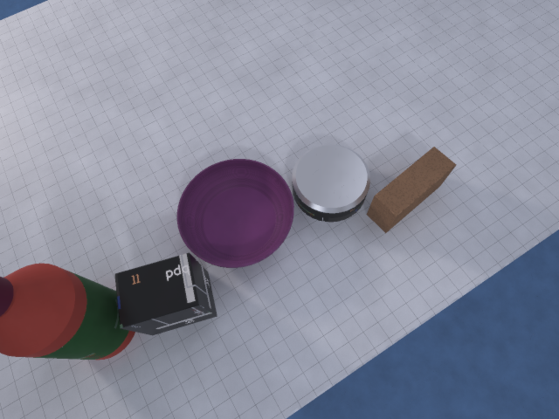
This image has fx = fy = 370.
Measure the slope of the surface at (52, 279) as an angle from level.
Approx. 57°.
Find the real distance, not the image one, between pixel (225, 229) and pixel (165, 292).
Approx. 11.3cm.
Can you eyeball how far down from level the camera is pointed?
Approx. 66°.
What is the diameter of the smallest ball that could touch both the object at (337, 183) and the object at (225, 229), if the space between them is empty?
Approx. 0.6cm.
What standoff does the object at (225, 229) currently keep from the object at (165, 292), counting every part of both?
Approx. 0.4cm.
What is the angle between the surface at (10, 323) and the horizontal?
Approx. 57°.
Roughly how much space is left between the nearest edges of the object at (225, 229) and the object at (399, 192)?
Approx. 8.1cm.
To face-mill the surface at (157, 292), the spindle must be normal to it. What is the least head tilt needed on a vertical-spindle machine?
Approx. 0°.
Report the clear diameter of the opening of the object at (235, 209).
Approx. 12.0cm.
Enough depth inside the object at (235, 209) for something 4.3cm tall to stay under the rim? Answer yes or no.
No.
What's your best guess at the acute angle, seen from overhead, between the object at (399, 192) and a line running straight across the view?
Approx. 39°.
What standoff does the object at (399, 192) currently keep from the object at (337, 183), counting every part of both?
Approx. 0.9cm.
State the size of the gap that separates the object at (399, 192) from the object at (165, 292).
Approx. 18.6cm.
